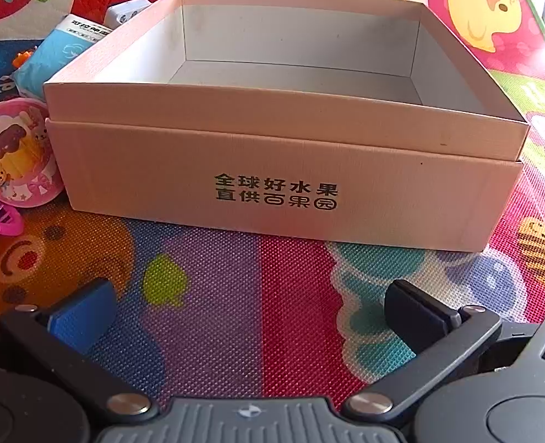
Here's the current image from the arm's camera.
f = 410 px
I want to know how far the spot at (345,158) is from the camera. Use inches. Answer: 5.5 inches.
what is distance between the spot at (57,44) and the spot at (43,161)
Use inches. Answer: 3.9 inches.
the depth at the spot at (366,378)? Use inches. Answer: 5.4 inches.
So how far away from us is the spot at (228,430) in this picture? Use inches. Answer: 2.1 inches.
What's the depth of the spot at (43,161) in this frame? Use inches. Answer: 7.1 inches.
